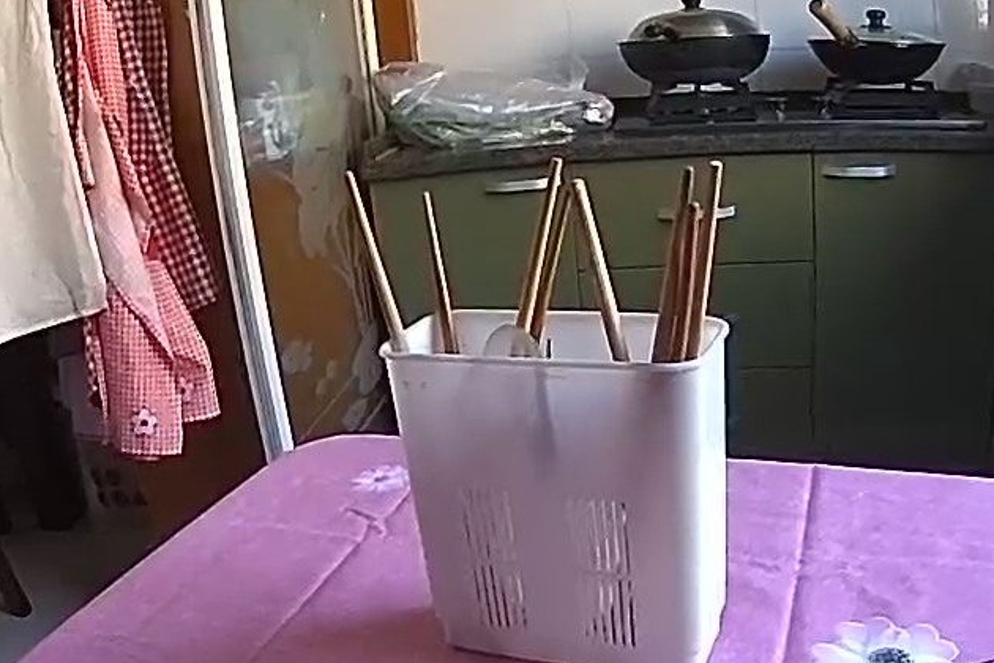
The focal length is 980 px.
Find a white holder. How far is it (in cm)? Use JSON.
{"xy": [581, 504], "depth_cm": 41.2}
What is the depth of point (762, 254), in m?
1.844
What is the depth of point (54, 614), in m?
1.897
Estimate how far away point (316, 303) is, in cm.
167.8
